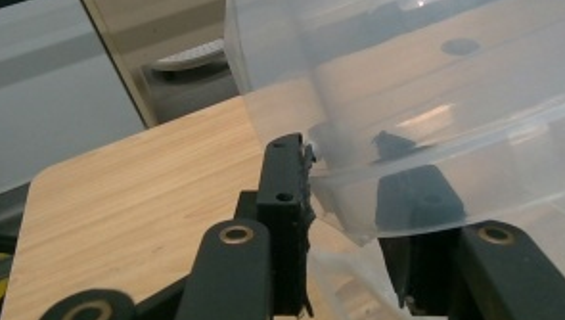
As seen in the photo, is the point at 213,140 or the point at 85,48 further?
the point at 85,48

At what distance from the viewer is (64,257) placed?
38.3cm

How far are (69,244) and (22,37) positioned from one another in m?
1.10

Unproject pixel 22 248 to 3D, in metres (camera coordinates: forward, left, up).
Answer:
(0.405, 0.248, -0.084)

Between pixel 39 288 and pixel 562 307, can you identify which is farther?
pixel 39 288

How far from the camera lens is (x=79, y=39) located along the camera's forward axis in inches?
50.69

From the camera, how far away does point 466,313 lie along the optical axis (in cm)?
7.4

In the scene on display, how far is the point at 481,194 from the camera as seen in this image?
76 mm

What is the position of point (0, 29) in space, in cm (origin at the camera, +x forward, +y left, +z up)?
(120.2, 81.3, 37.8)

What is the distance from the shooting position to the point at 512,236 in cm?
7.2

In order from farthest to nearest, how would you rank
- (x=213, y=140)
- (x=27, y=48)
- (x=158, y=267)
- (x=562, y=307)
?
(x=27, y=48) > (x=213, y=140) > (x=158, y=267) > (x=562, y=307)

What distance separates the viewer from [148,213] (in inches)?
15.96

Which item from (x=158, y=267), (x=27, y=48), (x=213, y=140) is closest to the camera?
(x=158, y=267)

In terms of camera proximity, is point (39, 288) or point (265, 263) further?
point (39, 288)

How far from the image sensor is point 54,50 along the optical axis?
1280 mm

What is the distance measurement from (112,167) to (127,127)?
42.44 inches

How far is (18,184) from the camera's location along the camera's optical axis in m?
1.45

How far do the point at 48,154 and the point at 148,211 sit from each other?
1231mm

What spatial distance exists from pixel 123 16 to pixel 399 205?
1.44 meters

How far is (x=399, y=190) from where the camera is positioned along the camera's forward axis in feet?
0.27

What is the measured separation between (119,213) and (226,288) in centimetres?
38.6

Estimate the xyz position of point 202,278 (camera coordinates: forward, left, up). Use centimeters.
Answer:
(6.3, 1.2, -1.8)

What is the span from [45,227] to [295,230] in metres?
0.42
